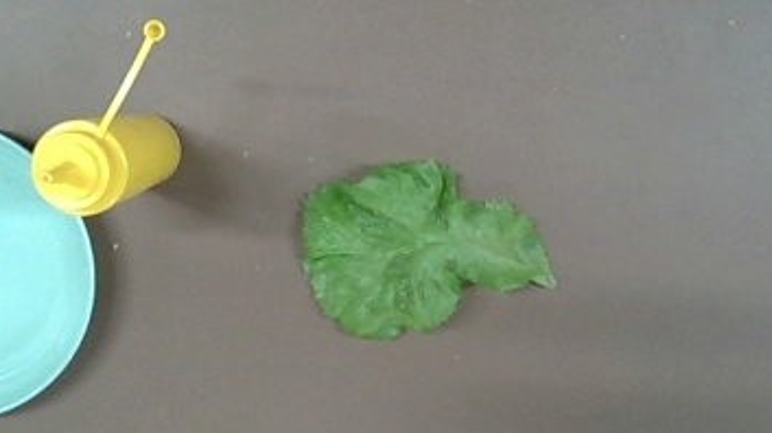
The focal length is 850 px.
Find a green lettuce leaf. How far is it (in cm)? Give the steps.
Position in the image: (392, 241)
Edges: (310, 280), (518, 211)
Apparent span = sqrt((518 - 310)**2 + (280 - 211)**2) = 219 px
Physical span ~ 14.4 cm
Distance = focal length * physical span / apparent span = 850 * 14.4 / 219 = 55.9 cm
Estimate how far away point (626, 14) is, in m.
0.547
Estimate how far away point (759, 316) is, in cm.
57.6
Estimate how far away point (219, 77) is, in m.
0.548
